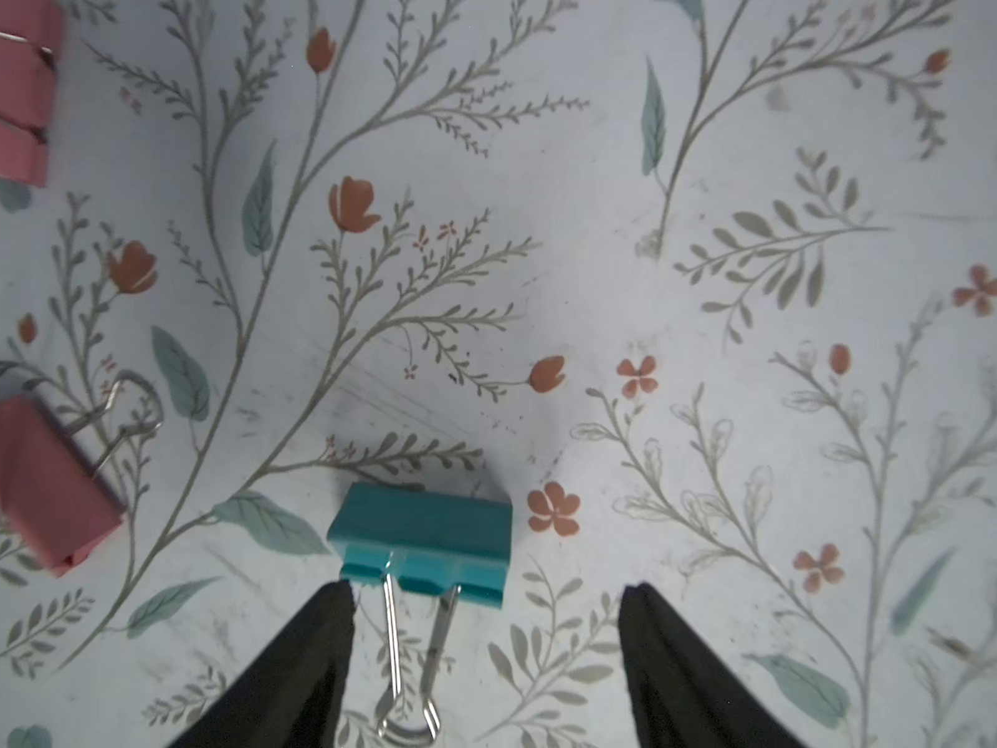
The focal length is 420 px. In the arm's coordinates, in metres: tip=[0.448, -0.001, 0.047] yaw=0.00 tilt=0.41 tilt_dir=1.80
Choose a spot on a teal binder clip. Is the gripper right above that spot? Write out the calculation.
Teal binder clip: pixel (422, 537)
Going straight down, the gripper lands at: (500, 560)
Error right in the picture ≈ -0.022 m
Error up in the picture ≈ 0.005 m
Picture right, in the arm's axes = (cos(yaw), sin(yaw)) = (cos(0.00), sin(0.00)) = (1.000, 0.000)
Picture up, in the arm's axes = (-sin(yaw), cos(yaw)) = (0.000, 1.000)
Move = error right × picture right + error up × picture up = -0.022 × (1.000, 0.000) + 0.005 × (0.000, 1.000) = (-0.022, 0.005) m
Goal = tip + move = (0.448, -0.001) + (-0.022, 0.005) = (0.426, 0.004) m
Length of the move = √((-0.022)² + 0.005²) = 0.023 m
Lined up (within 0.02 m)? 0.023 ≥ 0.02, so no
